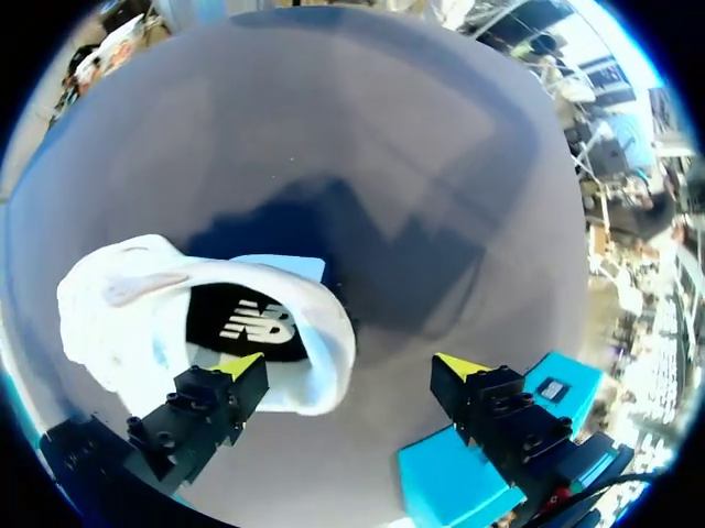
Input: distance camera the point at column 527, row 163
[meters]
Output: About 0.262 m from the camera.
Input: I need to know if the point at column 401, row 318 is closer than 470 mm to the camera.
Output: yes
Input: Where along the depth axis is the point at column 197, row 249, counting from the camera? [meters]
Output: It's about 0.169 m away.
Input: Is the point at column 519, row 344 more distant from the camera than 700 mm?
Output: no
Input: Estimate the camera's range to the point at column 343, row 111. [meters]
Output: 0.190 m.
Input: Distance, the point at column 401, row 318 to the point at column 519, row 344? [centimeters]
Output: Roughly 23.3 cm.
